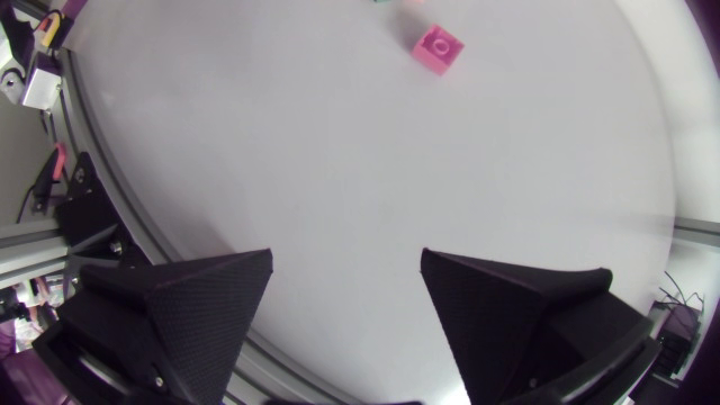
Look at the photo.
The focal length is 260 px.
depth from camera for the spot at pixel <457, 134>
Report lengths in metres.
0.192 m

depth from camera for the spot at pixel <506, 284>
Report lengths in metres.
0.051 m

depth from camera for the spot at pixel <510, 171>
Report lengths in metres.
0.193 m

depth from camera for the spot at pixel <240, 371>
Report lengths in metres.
0.156 m

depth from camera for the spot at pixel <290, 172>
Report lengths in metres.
0.191 m

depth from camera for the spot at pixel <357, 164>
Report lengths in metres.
0.192 m

